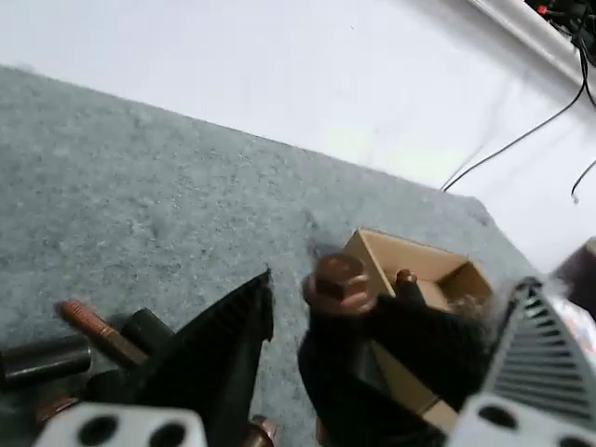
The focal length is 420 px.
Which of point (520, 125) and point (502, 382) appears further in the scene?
point (520, 125)

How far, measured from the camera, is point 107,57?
0.384 metres

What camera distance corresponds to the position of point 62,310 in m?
0.216

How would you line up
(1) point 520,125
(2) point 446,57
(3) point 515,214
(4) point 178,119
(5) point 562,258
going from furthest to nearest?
(5) point 562,258 > (3) point 515,214 > (1) point 520,125 > (2) point 446,57 > (4) point 178,119

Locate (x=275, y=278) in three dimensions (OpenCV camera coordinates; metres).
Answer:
(-0.018, 0.042, 0.319)

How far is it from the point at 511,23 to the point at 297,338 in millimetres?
479

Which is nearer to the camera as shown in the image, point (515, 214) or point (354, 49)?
point (354, 49)

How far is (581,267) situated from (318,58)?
3.503 ft

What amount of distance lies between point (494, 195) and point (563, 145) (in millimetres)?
144

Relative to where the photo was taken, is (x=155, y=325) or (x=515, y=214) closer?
(x=155, y=325)

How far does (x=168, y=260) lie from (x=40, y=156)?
0.387ft

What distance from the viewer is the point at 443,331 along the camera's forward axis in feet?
0.331

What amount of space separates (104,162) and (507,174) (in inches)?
26.52

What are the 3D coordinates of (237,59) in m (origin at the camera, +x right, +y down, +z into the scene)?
(-0.063, -0.169, 0.433)

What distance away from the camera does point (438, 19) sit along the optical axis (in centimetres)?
49.6

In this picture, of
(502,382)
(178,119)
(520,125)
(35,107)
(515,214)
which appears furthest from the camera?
(515,214)

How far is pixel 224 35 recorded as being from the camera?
1.354 feet

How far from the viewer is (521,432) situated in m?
0.063

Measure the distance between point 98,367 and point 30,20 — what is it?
0.987ft

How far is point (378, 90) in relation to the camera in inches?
20.88

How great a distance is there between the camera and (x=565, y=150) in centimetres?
76.6

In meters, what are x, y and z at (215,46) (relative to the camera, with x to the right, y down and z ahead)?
(-0.083, -0.175, 0.416)

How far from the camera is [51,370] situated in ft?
0.599
